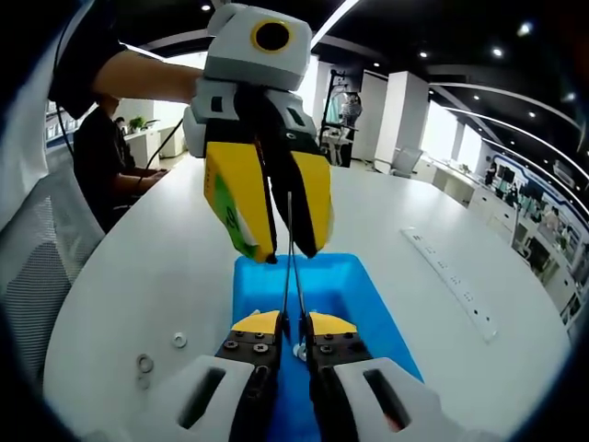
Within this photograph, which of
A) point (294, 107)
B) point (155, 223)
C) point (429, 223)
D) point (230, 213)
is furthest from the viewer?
point (429, 223)

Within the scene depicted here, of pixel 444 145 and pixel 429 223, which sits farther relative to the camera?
pixel 444 145

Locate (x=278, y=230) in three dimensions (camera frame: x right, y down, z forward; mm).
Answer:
(-27, 8, 310)

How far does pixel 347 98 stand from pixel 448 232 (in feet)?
5.399

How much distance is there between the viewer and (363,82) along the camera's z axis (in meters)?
3.376

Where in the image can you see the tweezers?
(286, 293)

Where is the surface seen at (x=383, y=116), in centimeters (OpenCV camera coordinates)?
(200.0, -247.5, 360.2)

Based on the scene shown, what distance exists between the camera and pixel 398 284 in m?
0.234

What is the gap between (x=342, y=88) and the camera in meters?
1.492

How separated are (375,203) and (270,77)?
42.6cm

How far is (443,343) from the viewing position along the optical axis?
14.9 centimetres

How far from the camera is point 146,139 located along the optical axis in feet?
7.275

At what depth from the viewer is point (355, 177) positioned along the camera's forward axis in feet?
2.140

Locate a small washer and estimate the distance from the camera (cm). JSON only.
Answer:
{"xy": [300, 352], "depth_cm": 14.4}

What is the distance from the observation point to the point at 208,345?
0.139m

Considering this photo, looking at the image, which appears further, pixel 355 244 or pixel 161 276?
pixel 355 244

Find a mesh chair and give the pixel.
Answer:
(37, 249)

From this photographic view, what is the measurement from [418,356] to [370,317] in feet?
0.278

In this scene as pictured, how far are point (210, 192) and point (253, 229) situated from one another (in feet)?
0.115

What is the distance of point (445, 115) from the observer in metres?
3.331
